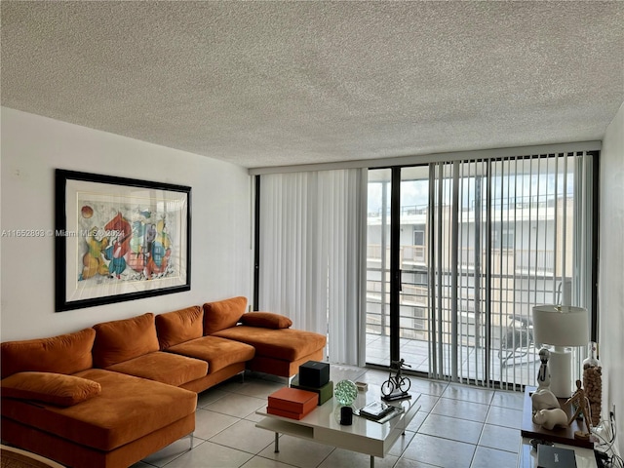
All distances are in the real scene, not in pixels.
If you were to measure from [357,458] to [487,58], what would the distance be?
108 inches

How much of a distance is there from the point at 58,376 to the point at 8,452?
1.50m

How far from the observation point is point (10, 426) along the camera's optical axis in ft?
9.88

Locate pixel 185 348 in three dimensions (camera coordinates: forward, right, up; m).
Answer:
(4.29, -1.23, -1.12)

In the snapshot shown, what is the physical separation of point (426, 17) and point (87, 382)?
9.87ft

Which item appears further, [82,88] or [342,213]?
[342,213]

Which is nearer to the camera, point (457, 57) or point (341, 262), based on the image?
point (457, 57)

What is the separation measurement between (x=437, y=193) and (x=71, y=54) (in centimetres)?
372

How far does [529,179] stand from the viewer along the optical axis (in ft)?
14.5

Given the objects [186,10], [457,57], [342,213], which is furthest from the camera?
[342,213]

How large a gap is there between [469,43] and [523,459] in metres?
2.17

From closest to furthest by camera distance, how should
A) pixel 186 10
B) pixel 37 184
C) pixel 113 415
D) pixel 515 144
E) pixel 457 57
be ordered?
pixel 186 10 → pixel 457 57 → pixel 113 415 → pixel 37 184 → pixel 515 144

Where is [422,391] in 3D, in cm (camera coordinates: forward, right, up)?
(455, 114, -162)

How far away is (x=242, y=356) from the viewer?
4.39 meters

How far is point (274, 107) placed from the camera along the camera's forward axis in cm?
318

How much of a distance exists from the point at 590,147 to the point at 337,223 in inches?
108

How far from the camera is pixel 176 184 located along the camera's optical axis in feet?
16.0

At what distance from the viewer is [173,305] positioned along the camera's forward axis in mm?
4820

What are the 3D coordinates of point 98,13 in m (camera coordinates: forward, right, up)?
(1.84, -0.89, 0.92)

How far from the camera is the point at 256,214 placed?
19.9ft

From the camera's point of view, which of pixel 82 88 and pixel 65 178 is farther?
pixel 65 178

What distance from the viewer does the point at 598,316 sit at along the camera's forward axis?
412 cm

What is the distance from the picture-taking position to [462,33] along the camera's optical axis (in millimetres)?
1974
